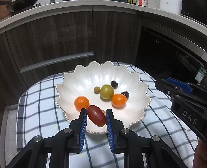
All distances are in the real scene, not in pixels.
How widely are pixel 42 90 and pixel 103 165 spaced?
0.337 meters

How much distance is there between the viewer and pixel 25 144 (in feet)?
0.610

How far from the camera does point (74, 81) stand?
0.350 m

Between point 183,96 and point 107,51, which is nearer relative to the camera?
point 183,96

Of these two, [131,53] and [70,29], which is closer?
[70,29]

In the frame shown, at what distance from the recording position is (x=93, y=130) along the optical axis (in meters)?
0.203

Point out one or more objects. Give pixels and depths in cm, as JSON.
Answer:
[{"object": "green fruit", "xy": [107, 91], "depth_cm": 30.9}, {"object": "checked cloth", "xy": [39, 98], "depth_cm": 31.8}, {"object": "white scalloped bowl", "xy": [80, 79], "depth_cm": 36.8}, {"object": "small yellowish fruit", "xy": [97, 89], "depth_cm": 34.3}, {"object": "oblong red fruit", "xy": [96, 117], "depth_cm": 11.0}]

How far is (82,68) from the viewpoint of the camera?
1.233 ft

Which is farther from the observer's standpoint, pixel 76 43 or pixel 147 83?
pixel 76 43

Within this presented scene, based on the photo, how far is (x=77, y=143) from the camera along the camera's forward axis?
6.6 centimetres

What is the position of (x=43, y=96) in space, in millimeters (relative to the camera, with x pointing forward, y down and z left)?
(330, 45, 220)

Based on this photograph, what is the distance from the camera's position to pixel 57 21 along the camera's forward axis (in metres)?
0.487

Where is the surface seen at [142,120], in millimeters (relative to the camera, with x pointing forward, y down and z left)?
(284, 113, -120)

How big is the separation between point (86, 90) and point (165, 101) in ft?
0.984

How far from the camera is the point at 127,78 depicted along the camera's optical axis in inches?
14.61

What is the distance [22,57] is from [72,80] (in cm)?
49.6

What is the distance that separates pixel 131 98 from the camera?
0.334m

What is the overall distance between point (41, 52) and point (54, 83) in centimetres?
34.4
